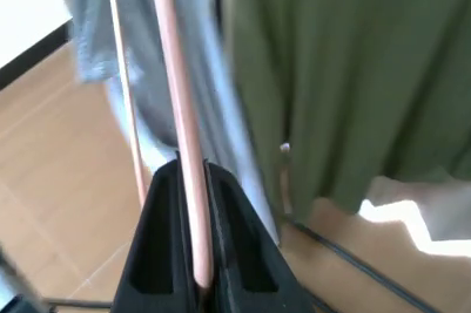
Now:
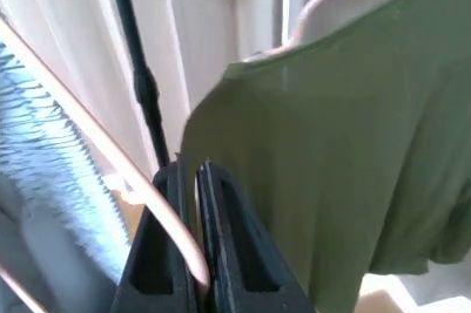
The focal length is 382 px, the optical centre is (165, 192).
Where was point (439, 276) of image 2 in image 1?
[460, 211]
